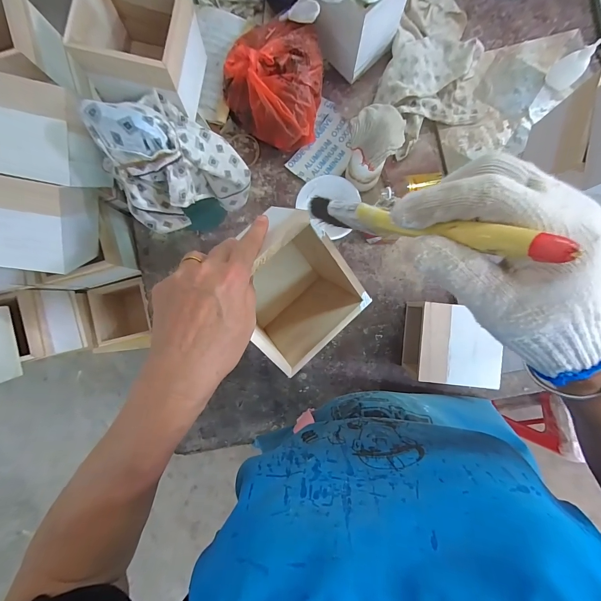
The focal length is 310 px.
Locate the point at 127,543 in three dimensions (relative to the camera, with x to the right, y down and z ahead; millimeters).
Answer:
(-147, 207, 261)

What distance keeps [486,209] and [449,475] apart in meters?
0.178

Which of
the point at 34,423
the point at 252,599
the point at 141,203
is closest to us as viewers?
the point at 252,599

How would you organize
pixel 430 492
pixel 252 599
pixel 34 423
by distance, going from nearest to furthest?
pixel 252 599
pixel 430 492
pixel 34 423

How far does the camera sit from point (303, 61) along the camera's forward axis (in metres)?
0.494

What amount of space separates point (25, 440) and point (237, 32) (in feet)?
6.359

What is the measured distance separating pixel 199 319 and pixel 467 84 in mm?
671

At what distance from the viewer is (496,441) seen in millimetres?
264

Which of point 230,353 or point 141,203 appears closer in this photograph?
point 230,353

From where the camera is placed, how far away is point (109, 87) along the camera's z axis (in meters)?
0.420

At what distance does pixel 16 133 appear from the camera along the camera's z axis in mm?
383

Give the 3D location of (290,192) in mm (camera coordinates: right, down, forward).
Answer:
(-20, -211, 600)

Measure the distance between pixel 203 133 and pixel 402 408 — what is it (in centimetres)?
44.9

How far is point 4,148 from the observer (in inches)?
15.40

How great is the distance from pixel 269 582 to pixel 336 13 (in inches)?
27.32

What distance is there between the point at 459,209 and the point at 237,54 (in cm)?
50.5

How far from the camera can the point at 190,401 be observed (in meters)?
0.221

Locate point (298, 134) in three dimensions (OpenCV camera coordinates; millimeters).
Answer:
(-3, -295, 543)

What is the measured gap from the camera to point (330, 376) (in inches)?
23.14

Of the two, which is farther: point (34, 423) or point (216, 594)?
point (34, 423)

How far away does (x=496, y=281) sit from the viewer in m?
0.164

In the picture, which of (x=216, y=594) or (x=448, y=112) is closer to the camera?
(x=216, y=594)

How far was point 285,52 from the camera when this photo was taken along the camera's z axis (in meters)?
0.494
